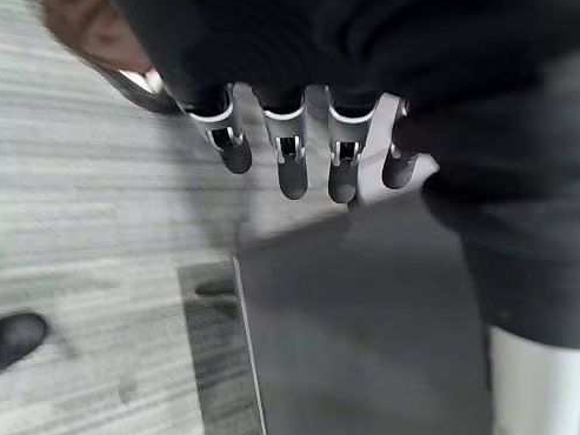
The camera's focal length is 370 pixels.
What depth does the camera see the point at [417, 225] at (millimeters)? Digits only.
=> 274
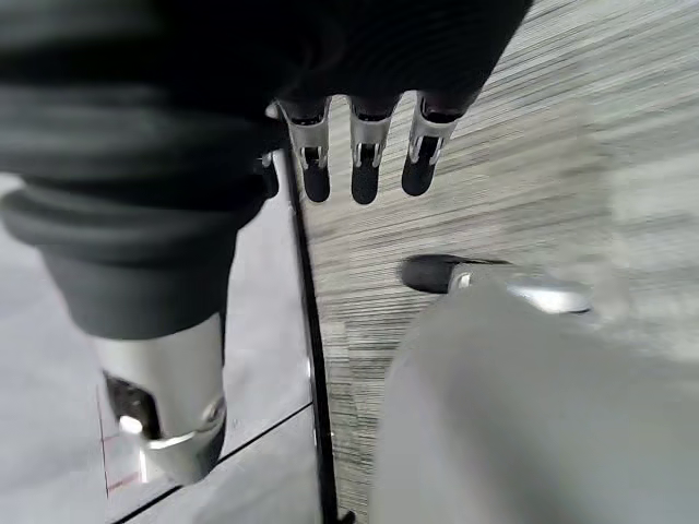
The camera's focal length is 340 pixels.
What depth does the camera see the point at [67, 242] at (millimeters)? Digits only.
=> 57
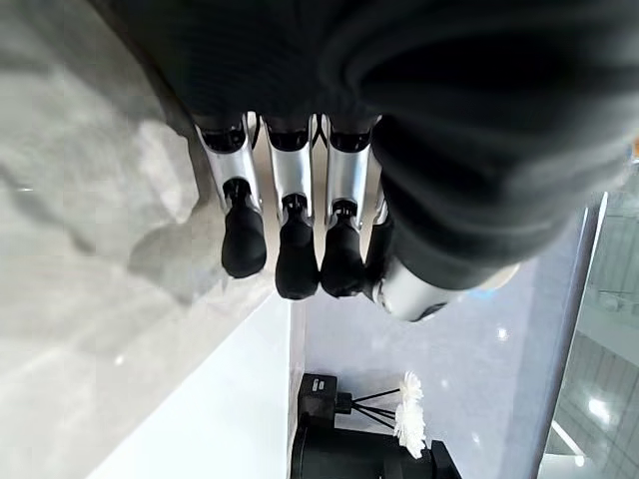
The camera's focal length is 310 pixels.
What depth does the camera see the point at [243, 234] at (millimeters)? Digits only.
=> 111
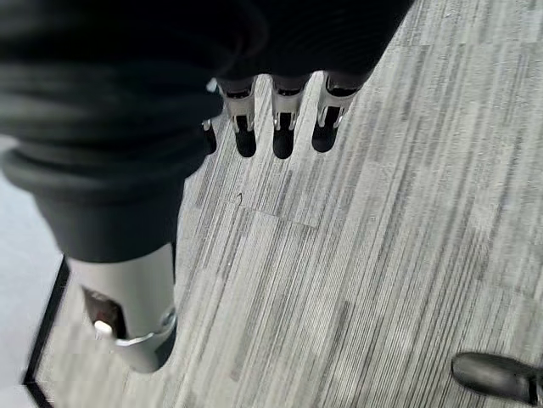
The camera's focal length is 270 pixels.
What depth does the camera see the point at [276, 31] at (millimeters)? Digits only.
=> 72
